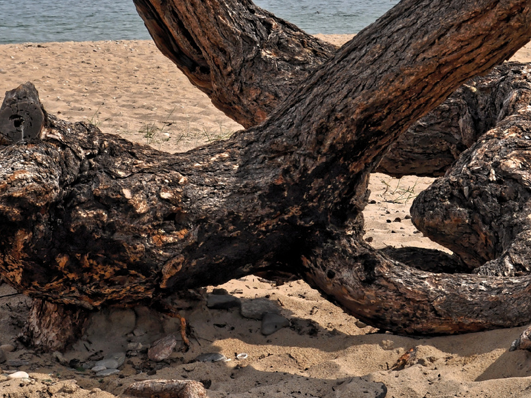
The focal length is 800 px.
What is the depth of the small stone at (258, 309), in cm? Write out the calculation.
Edge pixels: (240, 309), (281, 308)
Real size ~ 23.6 cm
Size in the image = sqrt((281 - 240)**2 + (309 - 308)**2) = 41 px
Distance from the camera = focal length * real size / size in the image = 800 * 23.6 / 41 = 460.5 cm
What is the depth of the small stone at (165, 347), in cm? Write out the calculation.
Edge pixels: (148, 358), (182, 340)
Real size ~ 19.7 cm
Size in the image = sqrt((182 - 148)**2 + (358 - 340)**2) = 38 px
Distance from the camera = focal length * real size / size in the image = 800 * 19.7 / 38 = 414.7 cm
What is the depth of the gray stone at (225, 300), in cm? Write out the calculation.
Edge pixels: (206, 301), (241, 302)
Real size ~ 19.7 cm
Size in the image = sqrt((241 - 206)**2 + (302 - 301)**2) = 35 px
Distance from the camera = focal length * real size / size in the image = 800 * 19.7 / 35 = 450.3 cm
